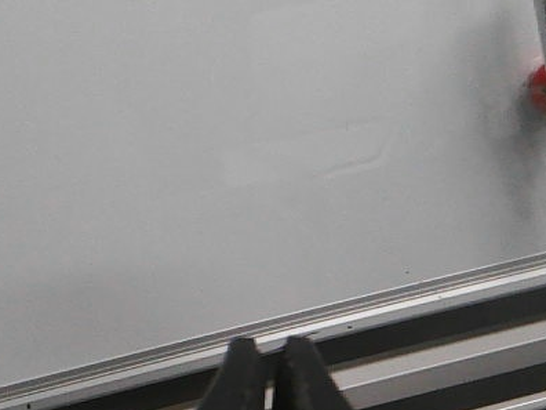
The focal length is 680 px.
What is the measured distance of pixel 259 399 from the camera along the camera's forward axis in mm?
91

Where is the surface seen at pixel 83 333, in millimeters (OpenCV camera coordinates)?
(-86, 58, 308)

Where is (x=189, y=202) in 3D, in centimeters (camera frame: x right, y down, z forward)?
(-3.6, -0.1, 29.1)

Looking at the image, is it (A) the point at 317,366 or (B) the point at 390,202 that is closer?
(A) the point at 317,366

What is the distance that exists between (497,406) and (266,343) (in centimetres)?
14.1

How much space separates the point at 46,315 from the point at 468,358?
0.209 metres

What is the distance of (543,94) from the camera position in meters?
0.286

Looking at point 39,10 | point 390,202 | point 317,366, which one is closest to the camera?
point 317,366

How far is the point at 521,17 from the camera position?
0.918 feet

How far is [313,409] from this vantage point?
3.44 inches

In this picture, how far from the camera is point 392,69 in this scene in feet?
0.925

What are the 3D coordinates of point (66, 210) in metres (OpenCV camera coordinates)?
(-0.086, 0.002, 0.284)

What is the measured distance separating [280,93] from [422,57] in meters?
0.061

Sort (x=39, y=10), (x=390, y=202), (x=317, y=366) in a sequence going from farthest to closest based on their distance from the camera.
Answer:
(x=390, y=202)
(x=39, y=10)
(x=317, y=366)

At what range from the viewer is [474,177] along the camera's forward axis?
31.3 cm

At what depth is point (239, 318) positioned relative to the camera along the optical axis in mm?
317

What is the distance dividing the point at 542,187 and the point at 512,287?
0.050 meters

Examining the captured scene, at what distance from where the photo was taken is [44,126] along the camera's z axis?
0.268 metres

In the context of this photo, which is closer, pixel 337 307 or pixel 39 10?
pixel 39 10

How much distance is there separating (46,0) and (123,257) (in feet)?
0.363

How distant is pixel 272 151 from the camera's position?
0.944 feet

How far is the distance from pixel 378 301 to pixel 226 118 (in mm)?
116
